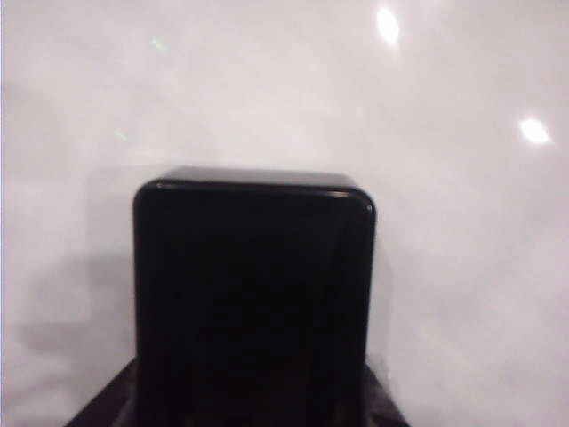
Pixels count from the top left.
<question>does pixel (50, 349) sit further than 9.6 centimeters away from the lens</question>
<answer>yes</answer>
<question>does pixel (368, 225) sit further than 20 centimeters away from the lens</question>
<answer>no</answer>
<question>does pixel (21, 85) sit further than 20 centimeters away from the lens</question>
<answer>no</answer>
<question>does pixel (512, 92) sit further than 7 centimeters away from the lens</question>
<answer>yes</answer>
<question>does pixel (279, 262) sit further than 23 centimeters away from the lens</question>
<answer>no</answer>
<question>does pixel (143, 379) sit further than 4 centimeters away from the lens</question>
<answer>yes</answer>
